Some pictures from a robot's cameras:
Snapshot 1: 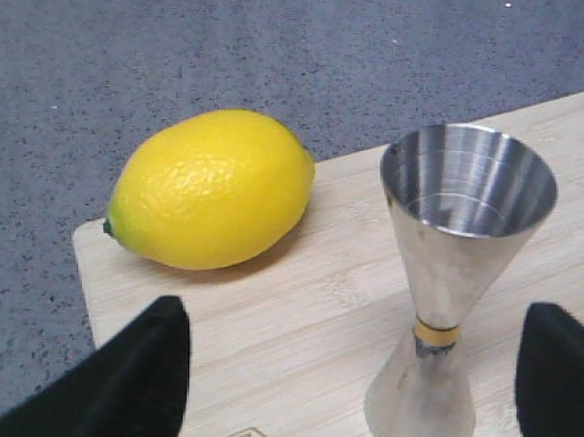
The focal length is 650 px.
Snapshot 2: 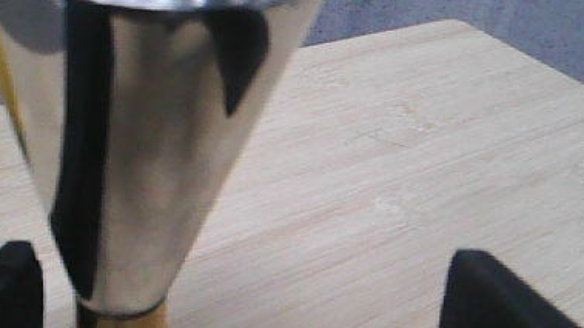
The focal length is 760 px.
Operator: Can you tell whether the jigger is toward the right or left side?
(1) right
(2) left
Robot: (2) left
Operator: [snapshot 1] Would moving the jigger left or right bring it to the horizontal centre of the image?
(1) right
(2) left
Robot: (2) left
